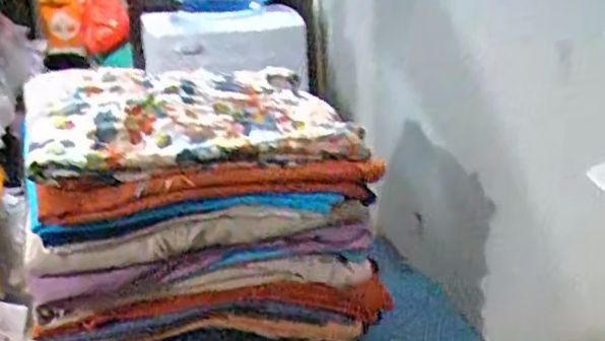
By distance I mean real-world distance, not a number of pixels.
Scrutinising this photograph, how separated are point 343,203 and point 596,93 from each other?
31.9cm

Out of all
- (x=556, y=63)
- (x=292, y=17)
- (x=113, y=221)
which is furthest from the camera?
(x=292, y=17)

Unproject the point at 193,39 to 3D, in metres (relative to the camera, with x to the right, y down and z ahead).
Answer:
(-0.202, -0.243, 1.169)

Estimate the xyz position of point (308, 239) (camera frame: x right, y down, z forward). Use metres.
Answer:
(0.006, 0.072, 0.662)

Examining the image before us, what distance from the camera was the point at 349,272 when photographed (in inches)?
27.55

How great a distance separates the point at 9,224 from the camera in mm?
2174

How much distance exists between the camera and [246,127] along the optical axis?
0.644m

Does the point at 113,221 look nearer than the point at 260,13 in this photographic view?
Yes

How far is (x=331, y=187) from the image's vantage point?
648 mm

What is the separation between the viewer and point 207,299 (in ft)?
2.145

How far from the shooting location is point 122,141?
580 millimetres

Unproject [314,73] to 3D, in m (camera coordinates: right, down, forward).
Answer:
(0.031, -0.260, 1.699)

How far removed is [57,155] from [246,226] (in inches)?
7.42

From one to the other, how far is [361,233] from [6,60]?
2.308 meters

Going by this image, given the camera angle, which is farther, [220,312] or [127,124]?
[220,312]

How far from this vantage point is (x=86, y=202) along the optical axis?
55.8 cm

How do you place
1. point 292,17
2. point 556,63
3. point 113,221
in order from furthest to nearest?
point 292,17 > point 556,63 > point 113,221

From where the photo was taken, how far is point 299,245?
2.165 ft

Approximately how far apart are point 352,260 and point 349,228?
3.8 cm

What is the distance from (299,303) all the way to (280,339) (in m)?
0.045

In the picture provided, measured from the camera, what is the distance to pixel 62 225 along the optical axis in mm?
542

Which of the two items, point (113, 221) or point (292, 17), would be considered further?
point (292, 17)

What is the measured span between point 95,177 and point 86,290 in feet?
0.382
